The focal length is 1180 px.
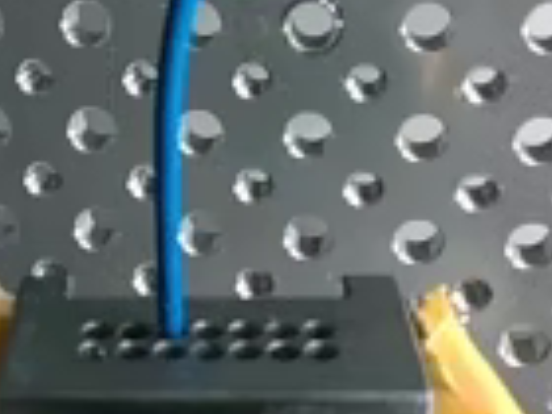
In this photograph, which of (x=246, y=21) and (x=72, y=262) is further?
(x=72, y=262)

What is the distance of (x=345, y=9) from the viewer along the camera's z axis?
0.669 feet

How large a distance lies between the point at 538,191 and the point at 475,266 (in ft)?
0.059

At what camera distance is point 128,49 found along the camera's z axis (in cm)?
20.9

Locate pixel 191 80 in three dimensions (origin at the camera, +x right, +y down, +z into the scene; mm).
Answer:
(-15, -23, 211)

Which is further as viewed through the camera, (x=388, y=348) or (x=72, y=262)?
(x=72, y=262)

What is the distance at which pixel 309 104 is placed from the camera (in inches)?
8.31

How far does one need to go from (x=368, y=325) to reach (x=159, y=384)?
0.022 meters

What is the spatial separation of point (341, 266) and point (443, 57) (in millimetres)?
44

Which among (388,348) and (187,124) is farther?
(187,124)

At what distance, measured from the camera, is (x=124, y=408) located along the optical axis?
0.104m

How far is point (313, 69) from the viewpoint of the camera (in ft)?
0.683

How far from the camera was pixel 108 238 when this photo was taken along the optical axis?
0.224 meters

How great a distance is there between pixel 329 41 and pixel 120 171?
0.046 m

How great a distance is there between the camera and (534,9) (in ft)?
0.662

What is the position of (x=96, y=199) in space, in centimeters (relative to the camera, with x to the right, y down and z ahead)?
(-3.4, -0.1, 22.1)

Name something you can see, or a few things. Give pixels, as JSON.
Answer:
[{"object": "black block", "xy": [207, 360]}]

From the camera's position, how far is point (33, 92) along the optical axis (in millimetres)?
214
